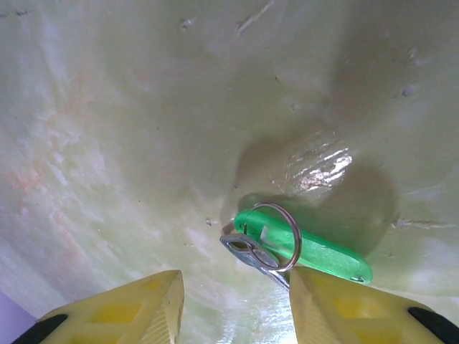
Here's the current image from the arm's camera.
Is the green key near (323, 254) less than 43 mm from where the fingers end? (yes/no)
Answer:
Yes.
